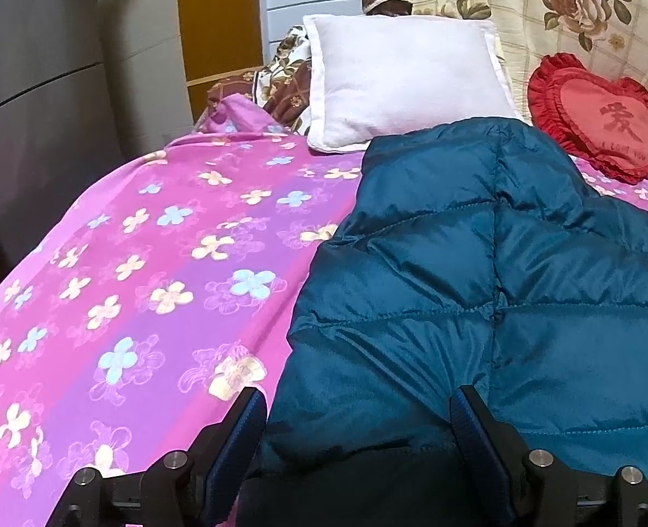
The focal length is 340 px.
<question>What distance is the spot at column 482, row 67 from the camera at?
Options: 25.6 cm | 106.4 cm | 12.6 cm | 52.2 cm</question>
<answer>52.2 cm</answer>
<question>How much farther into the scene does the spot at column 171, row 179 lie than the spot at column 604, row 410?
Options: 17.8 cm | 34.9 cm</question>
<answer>34.9 cm</answer>
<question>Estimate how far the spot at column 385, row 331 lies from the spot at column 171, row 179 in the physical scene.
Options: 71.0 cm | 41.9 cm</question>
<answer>41.9 cm</answer>
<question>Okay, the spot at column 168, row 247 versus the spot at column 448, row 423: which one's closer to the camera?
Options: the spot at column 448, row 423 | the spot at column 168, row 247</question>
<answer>the spot at column 448, row 423</answer>
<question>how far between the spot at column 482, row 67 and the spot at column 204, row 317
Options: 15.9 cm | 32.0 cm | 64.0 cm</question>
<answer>64.0 cm</answer>
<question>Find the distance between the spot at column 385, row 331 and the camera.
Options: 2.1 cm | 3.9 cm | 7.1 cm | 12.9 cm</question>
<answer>12.9 cm</answer>
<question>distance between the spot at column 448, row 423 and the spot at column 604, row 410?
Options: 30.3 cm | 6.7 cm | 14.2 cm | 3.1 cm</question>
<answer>6.7 cm</answer>
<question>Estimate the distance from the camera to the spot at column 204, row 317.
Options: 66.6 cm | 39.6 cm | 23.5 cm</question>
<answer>23.5 cm</answer>
